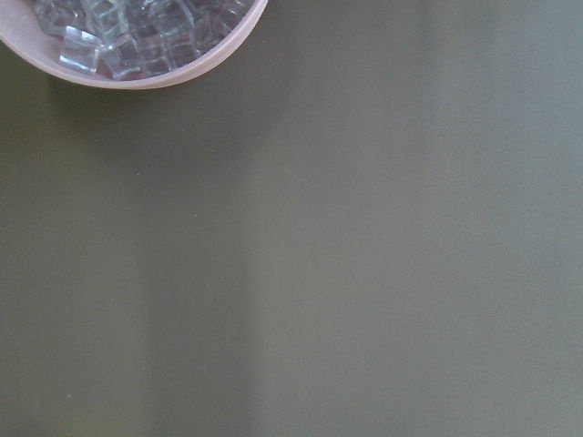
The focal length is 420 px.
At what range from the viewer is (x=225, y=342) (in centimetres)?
35.1

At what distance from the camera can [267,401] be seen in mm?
353

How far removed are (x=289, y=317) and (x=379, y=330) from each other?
0.074 meters

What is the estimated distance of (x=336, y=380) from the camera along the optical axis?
348 millimetres

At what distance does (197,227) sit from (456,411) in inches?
10.26

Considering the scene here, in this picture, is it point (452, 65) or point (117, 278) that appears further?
point (117, 278)

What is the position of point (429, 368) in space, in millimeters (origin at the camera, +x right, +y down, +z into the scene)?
(111, 123, 342)

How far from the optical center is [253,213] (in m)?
0.341

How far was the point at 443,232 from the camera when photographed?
0.333 metres

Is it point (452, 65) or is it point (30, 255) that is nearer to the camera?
point (452, 65)

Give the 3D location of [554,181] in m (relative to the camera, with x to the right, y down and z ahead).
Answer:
(0.202, -0.028, 0.325)

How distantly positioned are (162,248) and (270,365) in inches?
5.20

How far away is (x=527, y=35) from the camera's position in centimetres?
31.8

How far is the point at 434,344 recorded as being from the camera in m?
0.341

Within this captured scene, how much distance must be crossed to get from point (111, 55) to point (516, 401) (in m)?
0.405

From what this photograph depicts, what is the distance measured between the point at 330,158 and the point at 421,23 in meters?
0.124

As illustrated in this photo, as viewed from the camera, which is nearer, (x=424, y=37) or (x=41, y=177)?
(x=424, y=37)

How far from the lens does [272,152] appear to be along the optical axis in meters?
0.336

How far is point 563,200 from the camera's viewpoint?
0.326m

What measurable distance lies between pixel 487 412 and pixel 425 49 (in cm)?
29.5

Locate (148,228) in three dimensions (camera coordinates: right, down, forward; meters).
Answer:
(-0.119, 0.010, 0.347)
